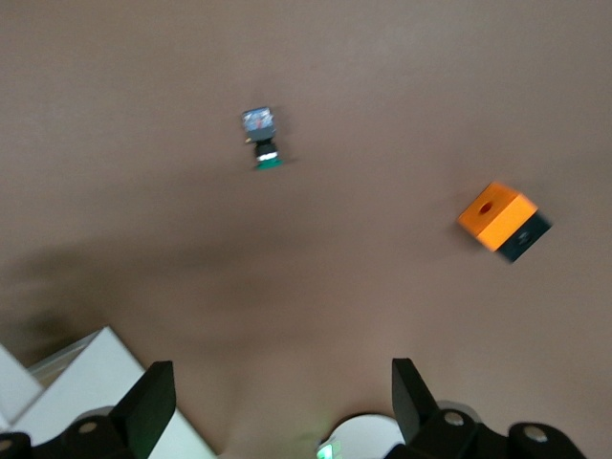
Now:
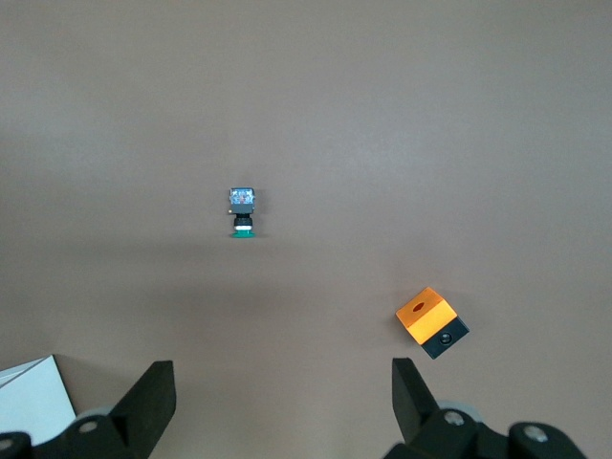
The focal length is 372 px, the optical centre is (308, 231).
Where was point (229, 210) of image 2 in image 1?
[247, 139]
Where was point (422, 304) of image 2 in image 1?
[489, 204]
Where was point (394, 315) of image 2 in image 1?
[456, 221]
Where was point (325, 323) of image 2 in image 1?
[379, 244]
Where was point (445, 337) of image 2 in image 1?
[522, 237]
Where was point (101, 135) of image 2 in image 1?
[79, 81]
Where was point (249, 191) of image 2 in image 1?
[265, 111]
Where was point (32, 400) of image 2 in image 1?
[103, 370]
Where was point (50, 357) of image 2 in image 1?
[107, 327]
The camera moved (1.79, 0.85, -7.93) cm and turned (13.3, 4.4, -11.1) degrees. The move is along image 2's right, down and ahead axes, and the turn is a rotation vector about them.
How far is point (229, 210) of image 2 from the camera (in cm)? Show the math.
Same point in image 1: (247, 139)
Lens distortion: small
With the camera's turn undone = (247, 139) rotated by (-13.3, -4.4, 11.1) degrees = (230, 214)
Shift in y = 214 - 210 = 4 px, too small to triangulate
Estimated depth ≈ 60.5 cm
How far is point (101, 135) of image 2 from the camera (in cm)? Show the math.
Same point in image 1: (79, 81)
Lens distortion: small
With the camera's turn undone = (79, 81) rotated by (-13.3, -4.4, 11.1) degrees = (82, 128)
Shift in x = 82 - 101 = -19 px
Pixels from centre = 82 - 308 = -226 px
Depth = (focal length * move right - pixels from centre * move ahead) / shift = (372 * 1.79 - (-226) * (-7.93)) / (-19) = (665.88 - 1792.18) / (-19) = -1126.3 / (-19) = 59.3 cm
